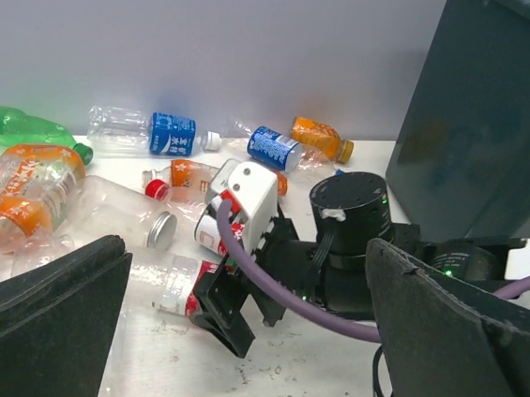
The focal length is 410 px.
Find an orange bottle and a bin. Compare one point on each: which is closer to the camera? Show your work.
Orange bottle: at (314, 133), depth ≈ 70.5 cm
Bin: at (524, 158), depth ≈ 42.2 cm
Comparison: 42.2 < 70.5
Answer: bin
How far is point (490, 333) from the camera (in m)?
0.068
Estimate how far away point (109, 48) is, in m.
0.598
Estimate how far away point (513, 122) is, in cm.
43.4
